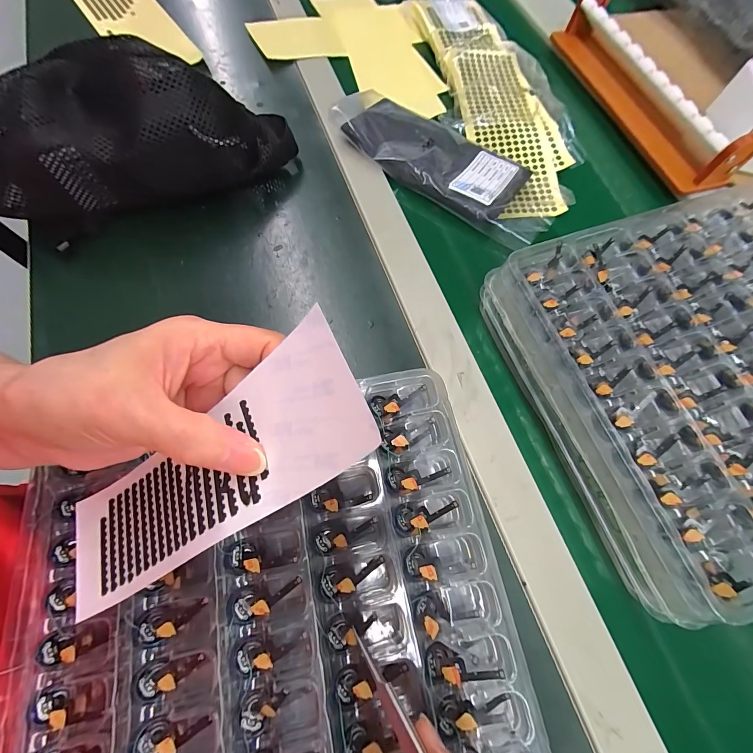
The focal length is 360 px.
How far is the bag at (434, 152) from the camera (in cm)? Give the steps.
Edges: (349, 116), (510, 202)
Physical span ~ 18.9 cm
Apparent span = sqrt((510 - 349)**2 + (202 - 116)**2) = 183 px
Depth = focal length * physical span / apparent span = 360 * 18.9 / 183 = 37.2 cm
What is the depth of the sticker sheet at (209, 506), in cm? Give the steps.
Edges: (76, 619), (359, 385)
Physical span ~ 16.9 cm
Apparent span = sqrt((359 - 76)**2 + (619 - 385)**2) = 367 px
Depth = focal length * physical span / apparent span = 360 * 16.9 / 367 = 16.6 cm
